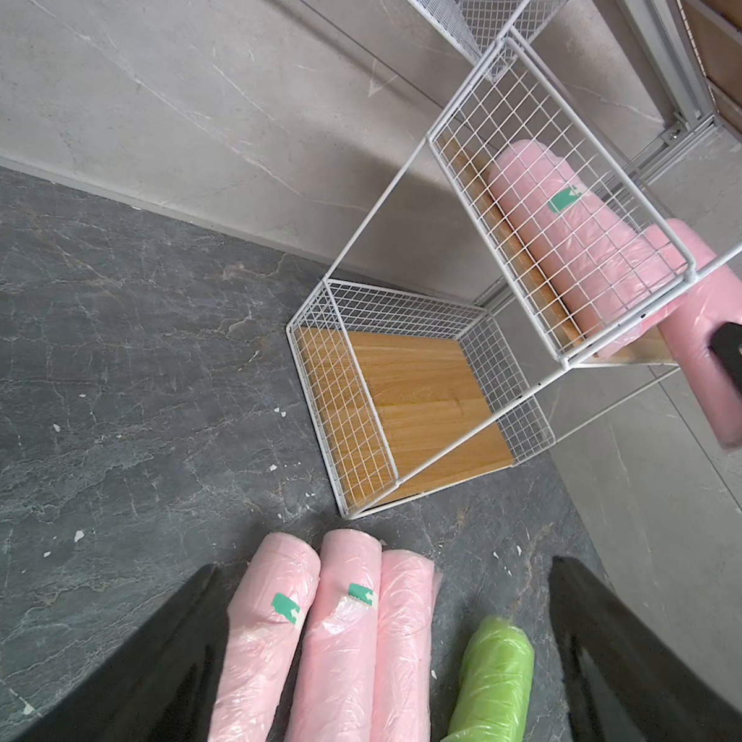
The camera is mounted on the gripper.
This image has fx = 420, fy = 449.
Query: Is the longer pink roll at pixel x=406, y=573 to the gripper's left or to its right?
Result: Right
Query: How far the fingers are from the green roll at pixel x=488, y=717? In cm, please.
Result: About 30.1 centimeters
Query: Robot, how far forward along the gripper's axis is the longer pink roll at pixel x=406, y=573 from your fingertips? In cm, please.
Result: About 15.7 centimeters
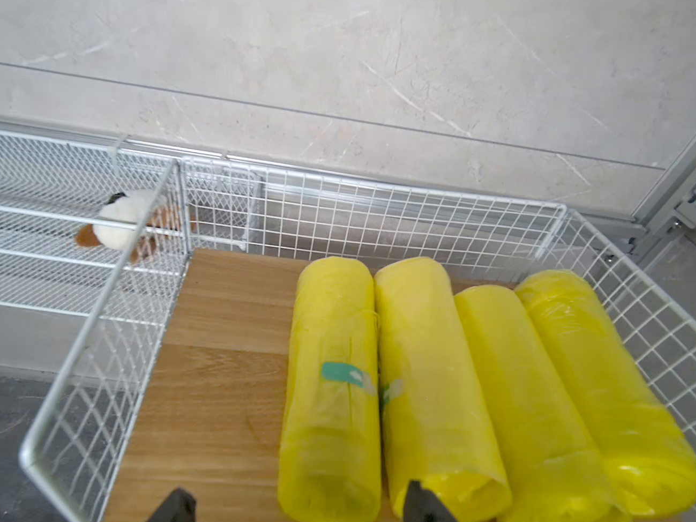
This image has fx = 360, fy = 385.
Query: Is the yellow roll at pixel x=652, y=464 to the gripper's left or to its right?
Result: Right
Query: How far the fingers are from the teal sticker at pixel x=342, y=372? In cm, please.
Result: About 7.4 centimeters
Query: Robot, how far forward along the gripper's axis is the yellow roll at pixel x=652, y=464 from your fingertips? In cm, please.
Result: About 5.0 centimeters
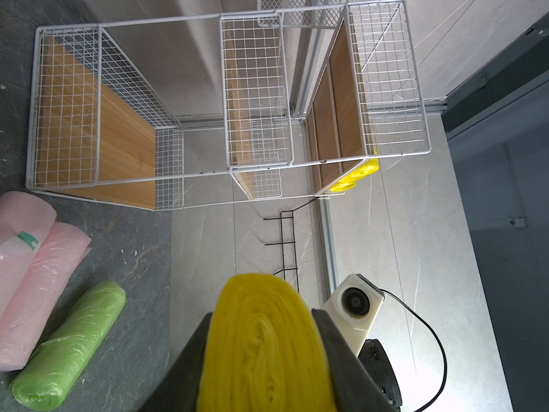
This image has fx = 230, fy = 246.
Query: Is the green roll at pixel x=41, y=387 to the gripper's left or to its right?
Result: Left
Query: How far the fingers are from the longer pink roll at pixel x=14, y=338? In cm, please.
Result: About 26.4 centimeters
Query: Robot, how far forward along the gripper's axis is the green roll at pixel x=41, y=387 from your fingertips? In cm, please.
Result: About 6.6 centimeters
